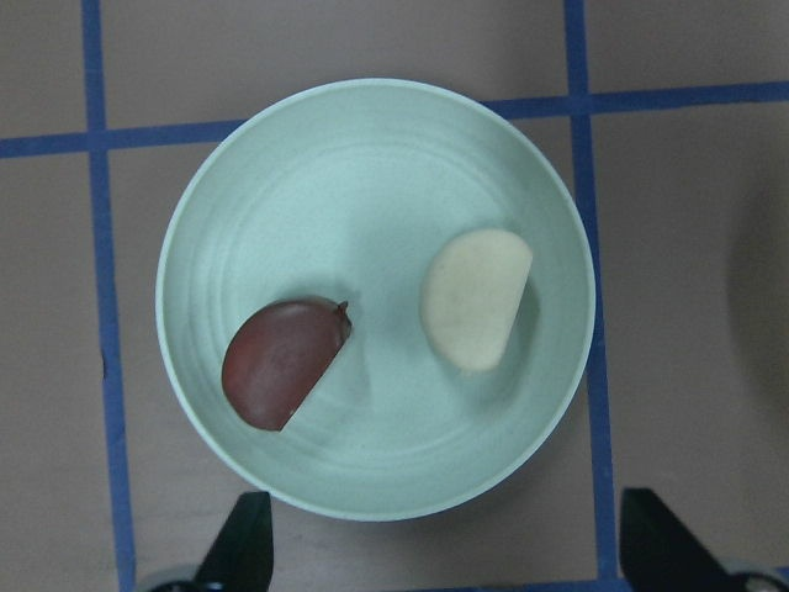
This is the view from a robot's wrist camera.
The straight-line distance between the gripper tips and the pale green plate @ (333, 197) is 16 cm.
